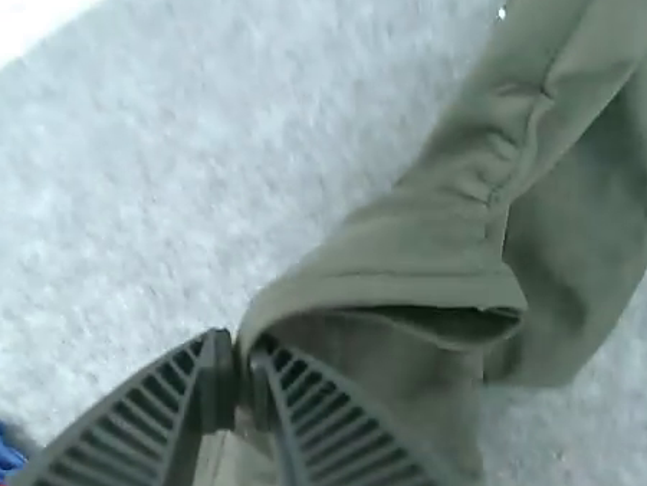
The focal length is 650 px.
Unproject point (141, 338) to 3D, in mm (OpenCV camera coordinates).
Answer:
(-92, 49, 325)

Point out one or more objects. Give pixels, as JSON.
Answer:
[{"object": "olive shirt", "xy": [535, 183]}]

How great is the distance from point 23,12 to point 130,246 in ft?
0.50

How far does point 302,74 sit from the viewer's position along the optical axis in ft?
1.14

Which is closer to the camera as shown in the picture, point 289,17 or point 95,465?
point 95,465

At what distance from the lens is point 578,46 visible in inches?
7.57

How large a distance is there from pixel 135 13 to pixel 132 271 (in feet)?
0.47

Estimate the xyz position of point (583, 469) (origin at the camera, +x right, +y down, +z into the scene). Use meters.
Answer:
(0.116, 0.102, 0.310)

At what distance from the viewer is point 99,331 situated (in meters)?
0.33

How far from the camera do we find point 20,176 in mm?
343

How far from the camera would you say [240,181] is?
33.8 cm

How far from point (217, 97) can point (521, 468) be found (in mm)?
235

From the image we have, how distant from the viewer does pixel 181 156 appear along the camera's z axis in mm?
342

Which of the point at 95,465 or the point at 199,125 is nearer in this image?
the point at 95,465

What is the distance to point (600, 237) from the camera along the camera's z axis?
0.974 ft

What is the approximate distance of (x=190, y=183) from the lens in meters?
0.34

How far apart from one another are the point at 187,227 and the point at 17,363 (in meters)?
0.11

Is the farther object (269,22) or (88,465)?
(269,22)
